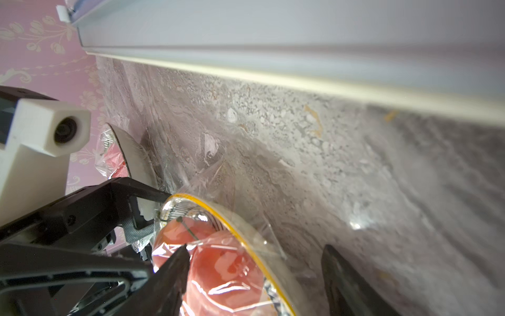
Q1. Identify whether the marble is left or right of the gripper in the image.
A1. right

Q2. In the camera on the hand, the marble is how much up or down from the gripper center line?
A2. up 45 mm

